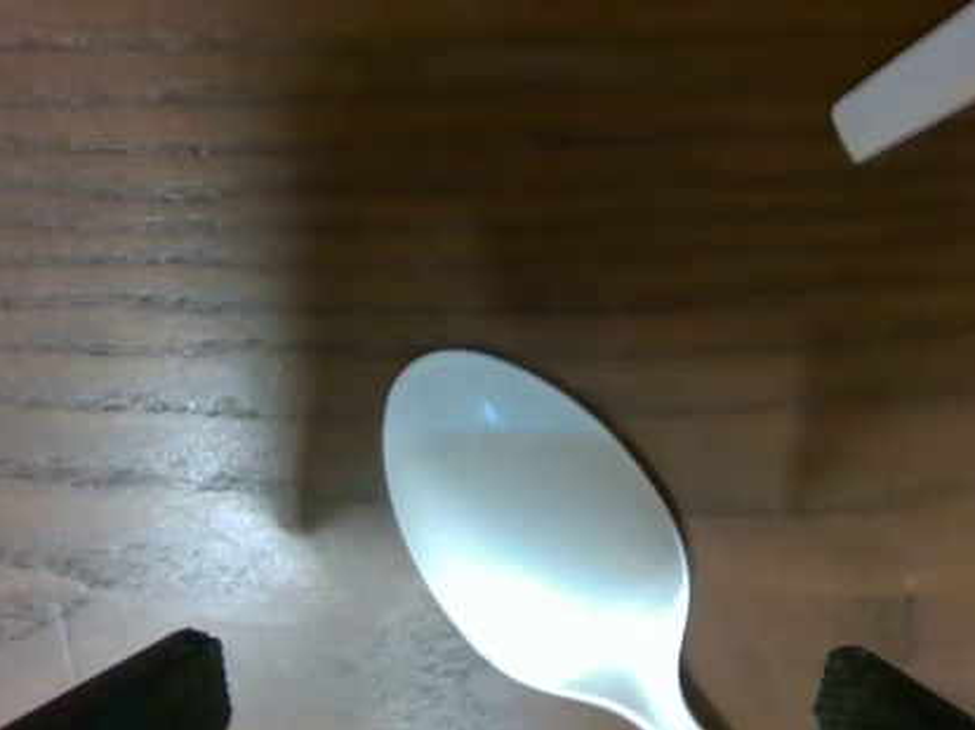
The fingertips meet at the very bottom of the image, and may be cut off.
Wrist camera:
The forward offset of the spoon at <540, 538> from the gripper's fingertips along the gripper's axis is 1 in.
